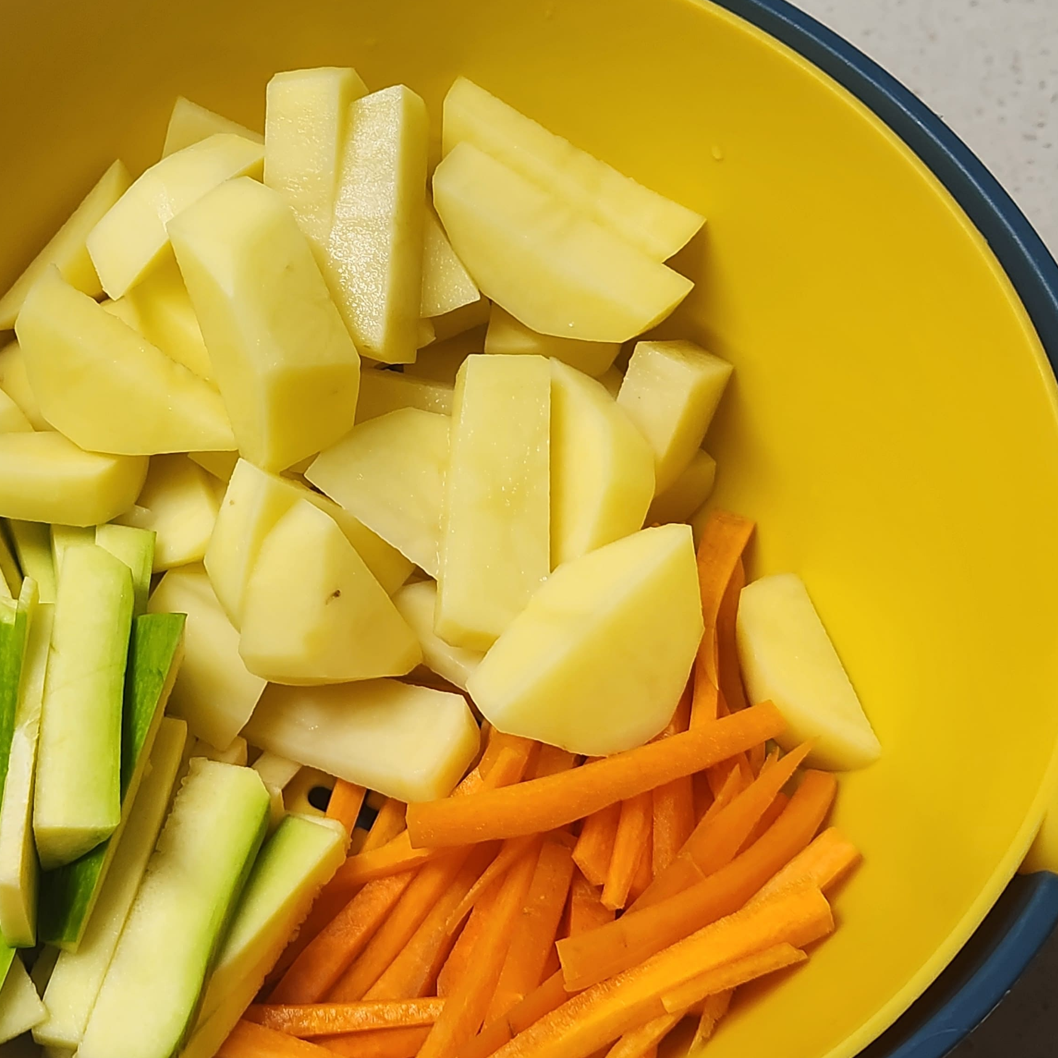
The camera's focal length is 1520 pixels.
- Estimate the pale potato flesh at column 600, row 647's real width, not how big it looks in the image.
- 0.034 meters
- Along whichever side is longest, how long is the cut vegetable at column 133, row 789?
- 0.061 meters
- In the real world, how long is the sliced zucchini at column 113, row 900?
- 0.061 meters
